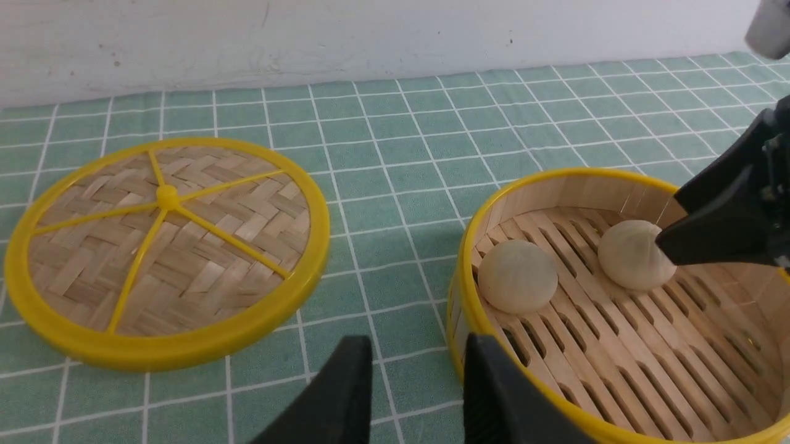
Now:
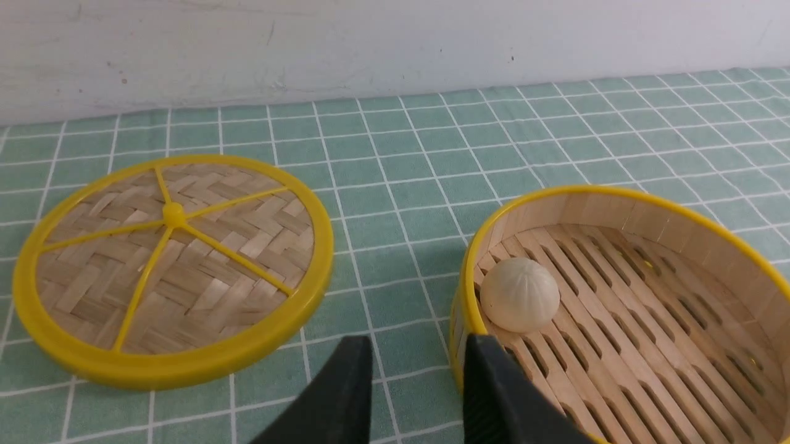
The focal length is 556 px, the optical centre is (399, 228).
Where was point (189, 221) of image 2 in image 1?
[183, 203]
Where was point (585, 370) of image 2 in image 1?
[583, 351]
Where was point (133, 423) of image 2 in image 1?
[128, 405]
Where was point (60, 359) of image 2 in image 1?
[53, 342]
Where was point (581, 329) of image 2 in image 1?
[579, 311]
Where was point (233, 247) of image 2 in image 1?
[228, 230]
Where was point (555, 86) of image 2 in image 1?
[554, 69]
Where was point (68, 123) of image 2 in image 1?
[60, 105]
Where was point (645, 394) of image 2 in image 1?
[643, 374]
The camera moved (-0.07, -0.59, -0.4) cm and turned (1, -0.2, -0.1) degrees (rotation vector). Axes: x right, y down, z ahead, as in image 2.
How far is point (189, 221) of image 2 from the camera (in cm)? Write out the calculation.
Same point in image 1: (183, 203)
Lens distortion: small
With the camera's turn undone = (183, 203) rotated by (-1, 0.2, 0.1) degrees = (185, 212)
Shift in y = 212 - 221 = -9 px, too small to triangulate
Depth by eye ≈ 43.0 cm
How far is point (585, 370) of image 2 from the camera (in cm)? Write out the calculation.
Same point in image 1: (583, 351)
Lens distortion: small
With the camera's turn undone = (583, 351) rotated by (-1, 0.2, 0.1) degrees = (586, 362)
Shift in y = 362 - 370 = -8 px, too small to triangulate
Depth by eye ≈ 37.4 cm
